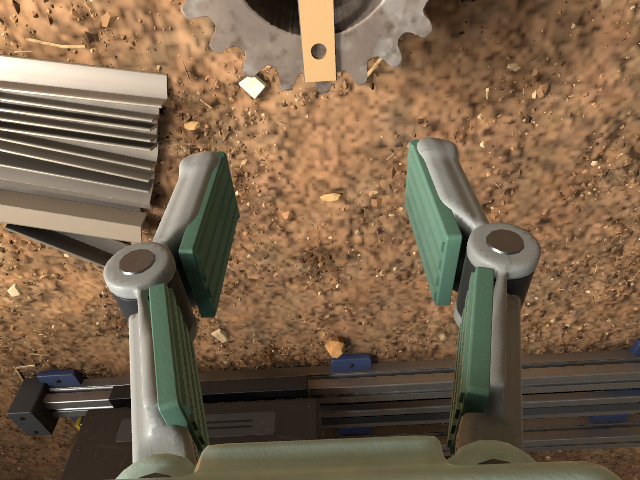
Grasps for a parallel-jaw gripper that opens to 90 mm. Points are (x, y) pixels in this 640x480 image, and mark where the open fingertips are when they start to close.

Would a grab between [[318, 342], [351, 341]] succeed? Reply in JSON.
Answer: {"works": true}

